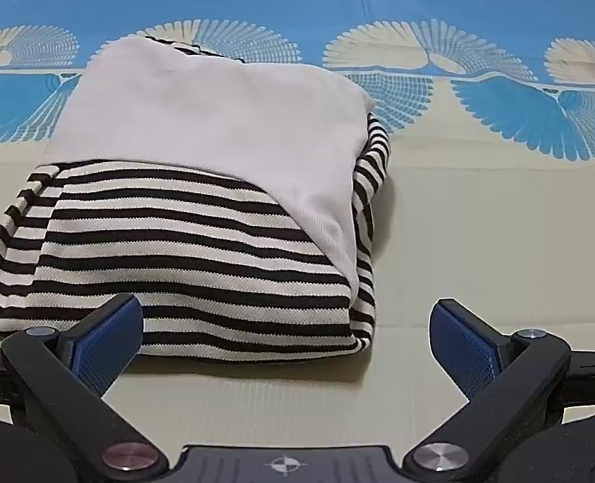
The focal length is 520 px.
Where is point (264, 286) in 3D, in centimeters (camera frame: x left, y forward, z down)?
(1.8, 29.4, 2.5)

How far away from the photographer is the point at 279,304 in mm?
292

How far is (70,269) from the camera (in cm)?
29.8

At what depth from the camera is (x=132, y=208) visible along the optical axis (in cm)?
31.1

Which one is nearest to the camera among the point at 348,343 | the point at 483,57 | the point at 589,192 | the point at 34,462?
the point at 34,462

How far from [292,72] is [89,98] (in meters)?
0.165

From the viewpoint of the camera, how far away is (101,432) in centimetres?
6.4

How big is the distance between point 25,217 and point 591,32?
0.835 meters

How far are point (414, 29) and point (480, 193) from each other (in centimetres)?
35.2

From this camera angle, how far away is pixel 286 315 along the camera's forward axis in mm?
292

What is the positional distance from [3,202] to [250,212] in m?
0.274

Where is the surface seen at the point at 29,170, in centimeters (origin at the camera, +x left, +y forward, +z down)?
(26.4, 47.0, -6.5)

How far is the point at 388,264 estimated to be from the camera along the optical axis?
394mm

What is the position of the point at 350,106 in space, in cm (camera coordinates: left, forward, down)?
(-4.1, 39.9, -10.4)

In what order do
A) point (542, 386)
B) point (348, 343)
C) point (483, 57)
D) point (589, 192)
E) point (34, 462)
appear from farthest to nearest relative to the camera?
point (483, 57) → point (589, 192) → point (348, 343) → point (542, 386) → point (34, 462)

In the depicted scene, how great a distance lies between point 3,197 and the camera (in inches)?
17.40

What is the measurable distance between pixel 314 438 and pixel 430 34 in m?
0.586

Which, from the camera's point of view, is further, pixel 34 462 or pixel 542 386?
pixel 542 386

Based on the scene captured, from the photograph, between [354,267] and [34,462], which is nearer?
[34,462]

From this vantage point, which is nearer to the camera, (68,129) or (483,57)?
(68,129)

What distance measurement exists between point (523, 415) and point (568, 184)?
455mm

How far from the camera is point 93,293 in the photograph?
0.299 meters

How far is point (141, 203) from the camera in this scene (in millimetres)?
314
